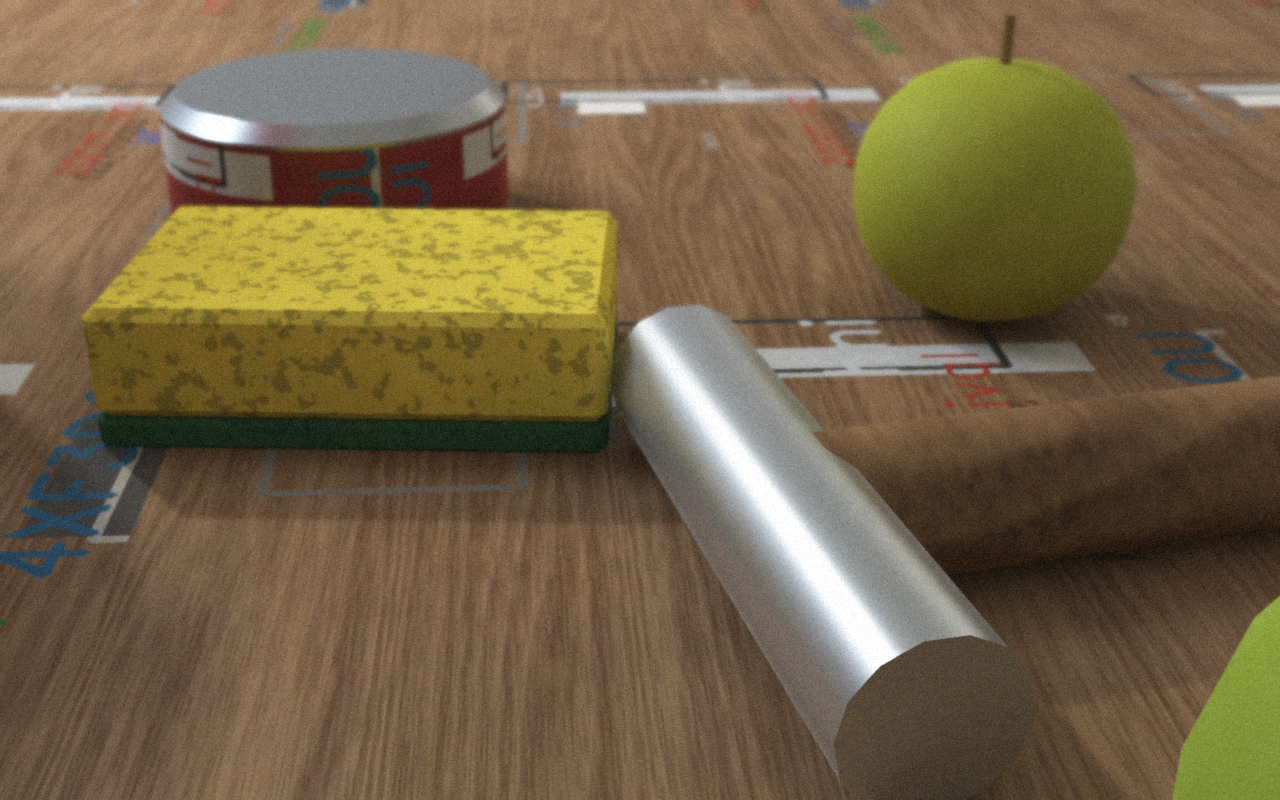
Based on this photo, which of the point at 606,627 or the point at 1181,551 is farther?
the point at 1181,551

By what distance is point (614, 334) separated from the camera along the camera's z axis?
32.1 cm

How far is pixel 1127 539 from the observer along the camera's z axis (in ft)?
0.819

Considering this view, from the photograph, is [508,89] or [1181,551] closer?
[1181,551]

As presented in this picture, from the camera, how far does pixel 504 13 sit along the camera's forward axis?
0.643 m

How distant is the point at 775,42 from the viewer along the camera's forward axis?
0.599m

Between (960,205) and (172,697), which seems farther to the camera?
(960,205)

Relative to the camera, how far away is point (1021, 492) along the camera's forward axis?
0.240 meters

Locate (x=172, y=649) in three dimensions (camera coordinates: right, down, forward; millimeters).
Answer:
(-69, 37, 234)

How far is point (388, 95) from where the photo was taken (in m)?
0.386

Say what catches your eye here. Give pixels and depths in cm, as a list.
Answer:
- can [337,133]: 36.2 cm

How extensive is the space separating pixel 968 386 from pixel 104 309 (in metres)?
0.165

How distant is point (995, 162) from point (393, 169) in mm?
137

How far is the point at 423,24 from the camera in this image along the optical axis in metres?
0.624

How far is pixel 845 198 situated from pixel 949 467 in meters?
0.201

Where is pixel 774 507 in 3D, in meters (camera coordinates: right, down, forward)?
(0.019, 0.015, 0.223)

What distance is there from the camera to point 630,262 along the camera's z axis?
15.06 inches

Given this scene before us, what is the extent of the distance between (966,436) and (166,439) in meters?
0.144
